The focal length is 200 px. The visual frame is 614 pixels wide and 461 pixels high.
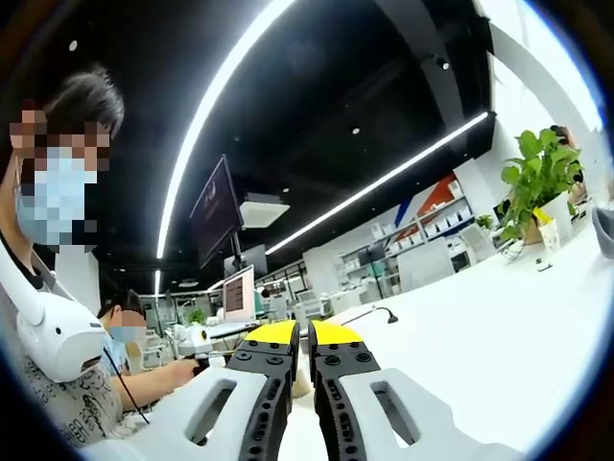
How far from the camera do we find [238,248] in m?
1.03

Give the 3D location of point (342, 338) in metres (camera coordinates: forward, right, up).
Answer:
(0.078, 0.016, -0.047)

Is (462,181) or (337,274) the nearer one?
(462,181)

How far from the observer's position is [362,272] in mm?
5376

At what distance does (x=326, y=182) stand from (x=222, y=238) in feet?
10.87

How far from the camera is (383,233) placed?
17.827 feet

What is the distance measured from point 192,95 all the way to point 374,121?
2554 millimetres

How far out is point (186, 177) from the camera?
2653mm

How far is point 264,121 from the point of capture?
7.468ft

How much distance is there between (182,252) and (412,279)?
5.23m

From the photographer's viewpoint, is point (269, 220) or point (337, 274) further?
point (337, 274)

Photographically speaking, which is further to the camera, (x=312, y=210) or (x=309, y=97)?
(x=312, y=210)

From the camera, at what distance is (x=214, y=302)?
4.94m

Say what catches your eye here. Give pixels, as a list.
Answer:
- table (500, 326)
- person (69, 408)

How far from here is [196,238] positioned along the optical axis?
1108mm

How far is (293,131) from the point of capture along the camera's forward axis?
100.99 inches

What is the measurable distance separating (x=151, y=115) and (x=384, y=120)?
3236 mm

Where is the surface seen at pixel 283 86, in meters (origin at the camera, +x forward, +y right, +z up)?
(1.875, -0.238, 1.614)
